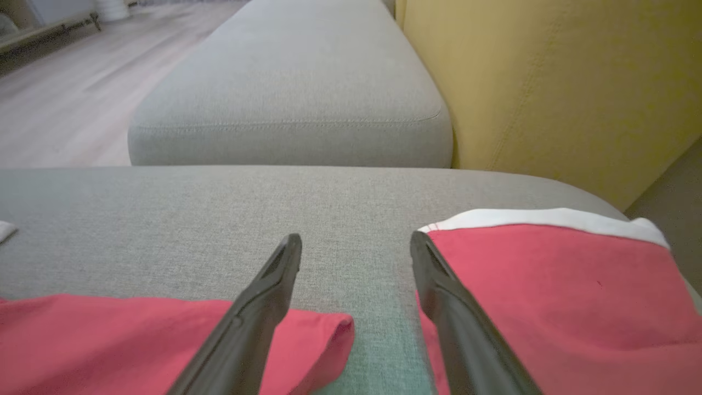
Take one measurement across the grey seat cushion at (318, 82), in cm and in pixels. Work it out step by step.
Actual size: about 48.4 cm
Edges: (161, 81), (432, 83)
Apparent size = sqrt((432 - 161)^2 + (83 - 81)^2) = 271 px
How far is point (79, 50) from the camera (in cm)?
173.6
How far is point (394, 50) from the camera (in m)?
0.568
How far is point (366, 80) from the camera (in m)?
0.457
